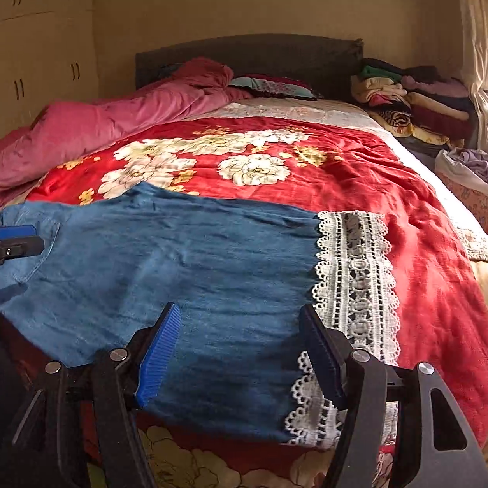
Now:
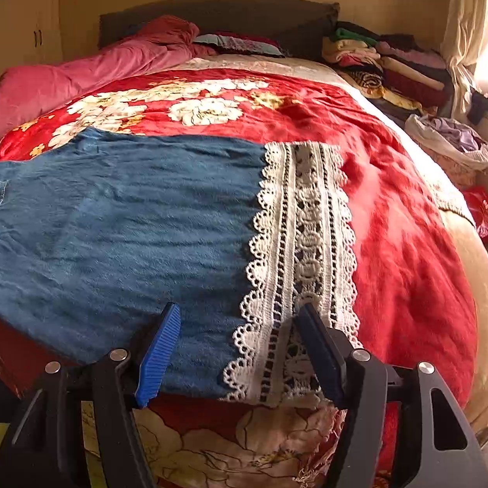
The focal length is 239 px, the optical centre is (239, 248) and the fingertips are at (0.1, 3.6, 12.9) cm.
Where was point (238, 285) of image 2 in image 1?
[298, 346]
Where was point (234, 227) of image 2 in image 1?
[295, 298]
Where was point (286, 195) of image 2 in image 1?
[340, 265]
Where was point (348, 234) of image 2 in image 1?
[393, 299]
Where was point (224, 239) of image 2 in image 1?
[287, 310]
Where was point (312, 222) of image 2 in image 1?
[363, 289]
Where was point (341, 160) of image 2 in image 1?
[386, 228]
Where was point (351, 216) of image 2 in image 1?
[395, 282]
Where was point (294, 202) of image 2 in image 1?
[347, 272]
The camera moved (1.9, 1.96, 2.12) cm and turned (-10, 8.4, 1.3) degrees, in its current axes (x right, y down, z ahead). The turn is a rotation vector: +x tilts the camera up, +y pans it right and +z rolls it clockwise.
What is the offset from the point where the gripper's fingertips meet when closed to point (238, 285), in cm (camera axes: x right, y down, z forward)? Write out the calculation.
In image 1: (298, 346)
Lens distortion: too large to triangulate
Estimated depth ~ 12.7 cm
Right of the camera = (x - centre x) * depth / focal length = (238 - 239) * 12.7 / 239 = -0.1 cm
Down from the camera = (y - centre y) * depth / focal length = (285 - 248) * 12.7 / 239 = 2.0 cm
Offset = (right, down, depth) - fingertips = (-0.1, 2.0, 12.7) - (0.1, 3.6, 12.9) = (-0.2, -1.6, -0.2) cm
Between the fingers? maybe
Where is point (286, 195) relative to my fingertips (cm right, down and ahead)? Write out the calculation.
In image 1: (340, 265)
Lens distortion: too large to triangulate
Estimated depth ~ 16.0 cm
Right of the camera ~ 3.3 cm
Down from the camera ~ -3.7 cm
Offset = (right, down, depth) - fingertips = (3.3, -3.7, 16.0) - (0.1, 3.6, 12.9) = (3.2, -7.3, 3.1) cm
Between the fingers? no
